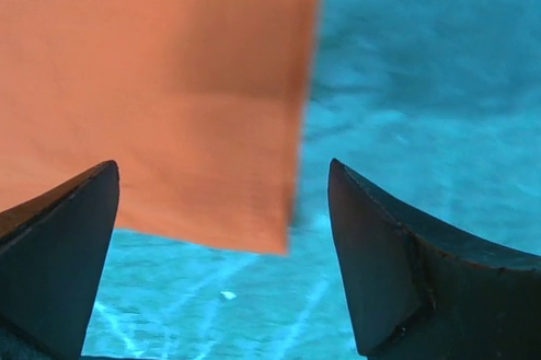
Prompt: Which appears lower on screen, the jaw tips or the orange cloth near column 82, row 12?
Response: The jaw tips

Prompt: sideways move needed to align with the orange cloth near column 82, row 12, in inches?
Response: Left 2.2 inches

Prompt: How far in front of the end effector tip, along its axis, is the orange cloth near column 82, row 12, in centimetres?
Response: Around 6.1 centimetres

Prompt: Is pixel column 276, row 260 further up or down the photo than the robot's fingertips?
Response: Down

